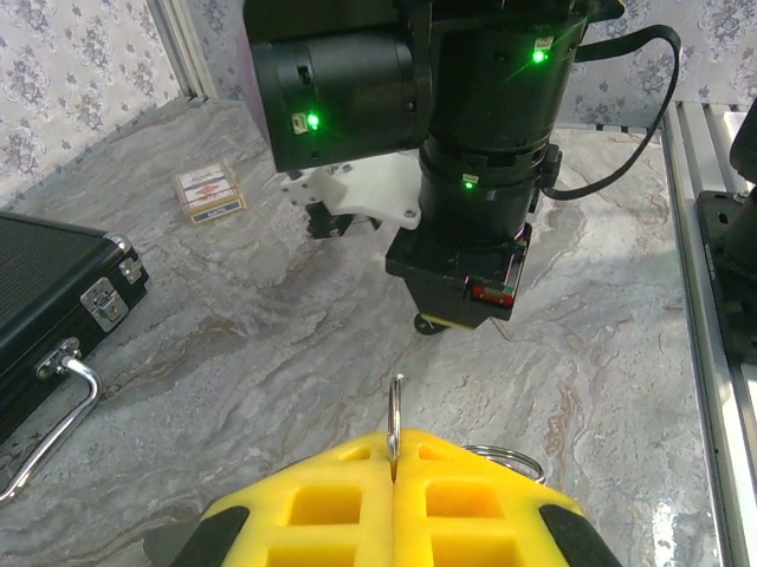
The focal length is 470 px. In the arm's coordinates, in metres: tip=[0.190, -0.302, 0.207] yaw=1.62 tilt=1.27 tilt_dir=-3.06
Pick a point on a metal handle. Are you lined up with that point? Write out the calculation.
Metal handle: at (69, 365)
Where the gripper would land, going straight down: below the picture
Error right in the picture ≈ -0.247 m
Error up in the picture ≈ 0.155 m
Picture right, in the arm's axes = (cos(yaw), sin(yaw)) = (cos(1.62), sin(1.62)) = (-0.049, 0.999)
Picture up, in the arm's axes = (-sin(yaw), cos(yaw)) = (-0.999, -0.049)
Move = error right × picture right + error up × picture up = -0.247 × (-0.049, 0.999) + 0.155 × (-0.999, -0.049) = (-0.143, -0.254) m
Target = tip + move = (0.190, -0.302) + (-0.143, -0.254) = (0.047, -0.556) m
Distance to move = √((-0.143)² + (-0.254)²) = 0.291 m
Lined up (within 0.02 m)? 0.291 ≥ 0.02, so no
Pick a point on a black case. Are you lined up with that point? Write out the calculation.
Black case: at (56, 298)
Where the gripper would land, going straight down: below the picture
Error right in the picture ≈ -0.252 m
Error up in the picture ≈ 0.188 m
Picture right, in the arm's axes = (cos(yaw), sin(yaw)) = (cos(1.62), sin(1.62)) = (-0.049, 0.999)
Picture up, in the arm's axes = (-sin(yaw), cos(yaw)) = (-0.999, -0.049)
Move = error right × picture right + error up × picture up = -0.252 × (-0.049, 0.999) + 0.188 × (-0.999, -0.049) = (-0.175, -0.261) m
Target = tip + move = (0.190, -0.302) + (-0.175, -0.261) = (0.015, -0.563) m
Distance to move = √((-0.175)² + (-0.261)²) = 0.314 m
Lined up (within 0.02 m)? 0.314 ≥ 0.02, so no
